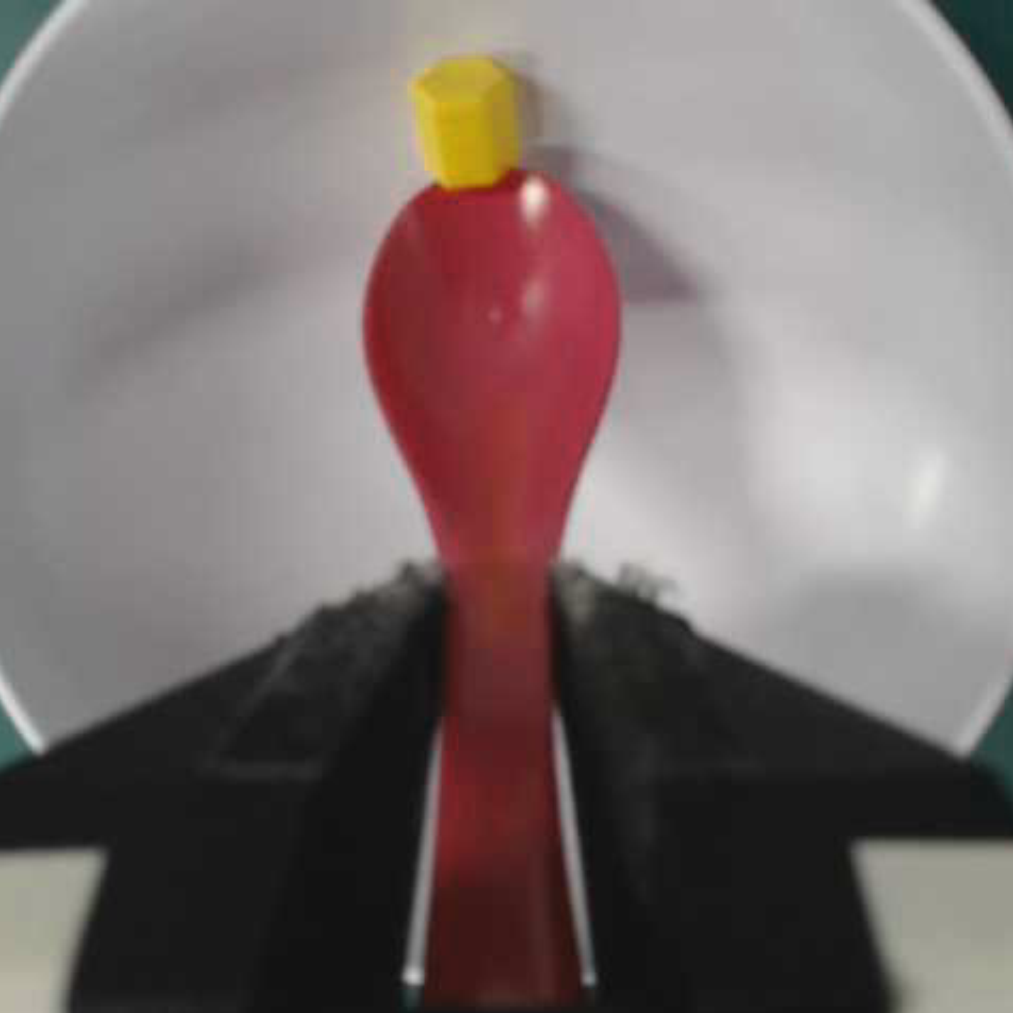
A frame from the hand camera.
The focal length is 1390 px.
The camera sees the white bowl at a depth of 210 mm.
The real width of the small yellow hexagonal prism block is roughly 15 mm.
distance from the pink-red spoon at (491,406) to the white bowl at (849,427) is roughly 63 mm
